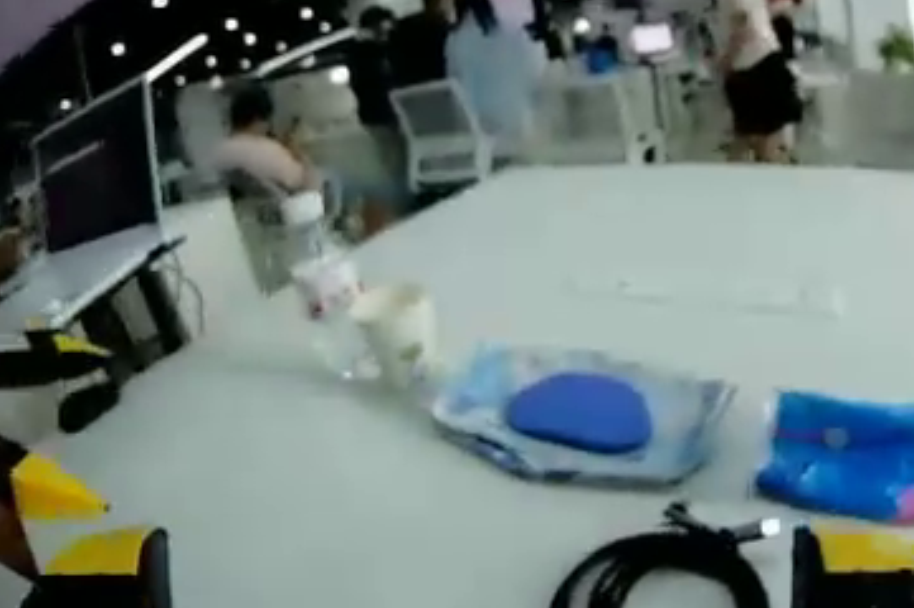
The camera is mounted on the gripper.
Estimate depth: the cup at 396,317.
Answer:
From the viewpoint of this photo, the cup at 396,317 is 0.425 meters away.
Grasp planning: width of the cup at 396,317?
Answer:
The estimated width of the cup at 396,317 is 0.064 meters.
Along whichever side is longest, how long is the cup at 396,317?
Answer:
The estimate for the length of the cup at 396,317 is 0.090 meters.
